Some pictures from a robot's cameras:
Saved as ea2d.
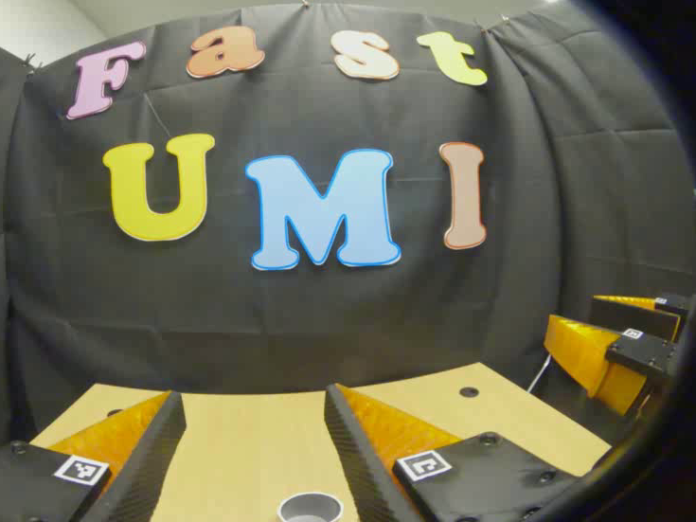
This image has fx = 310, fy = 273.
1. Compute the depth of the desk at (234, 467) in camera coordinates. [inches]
15.7
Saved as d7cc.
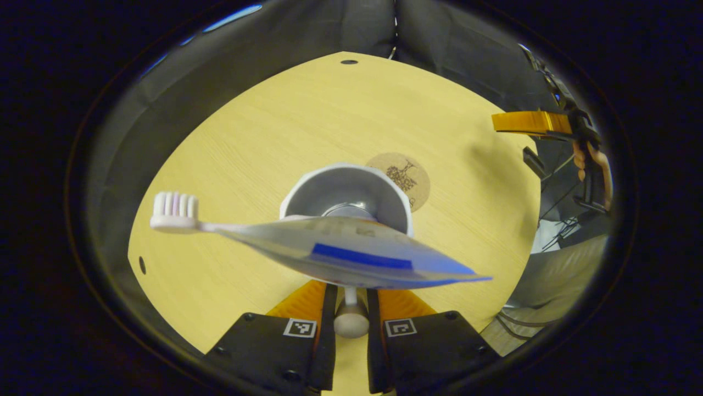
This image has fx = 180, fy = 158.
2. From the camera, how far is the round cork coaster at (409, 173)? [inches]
10.0
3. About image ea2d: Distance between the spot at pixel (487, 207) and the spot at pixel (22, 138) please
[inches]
63.5
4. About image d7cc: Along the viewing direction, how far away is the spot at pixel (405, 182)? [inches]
9.8
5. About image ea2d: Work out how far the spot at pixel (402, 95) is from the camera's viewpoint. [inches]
31.0
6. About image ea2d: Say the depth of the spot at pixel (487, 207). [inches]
33.3
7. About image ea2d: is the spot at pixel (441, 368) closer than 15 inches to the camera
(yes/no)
No.
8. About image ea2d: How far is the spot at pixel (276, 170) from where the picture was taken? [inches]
29.1
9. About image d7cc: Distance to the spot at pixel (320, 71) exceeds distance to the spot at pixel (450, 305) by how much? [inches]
9.1
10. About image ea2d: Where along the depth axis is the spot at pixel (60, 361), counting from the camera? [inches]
22.4
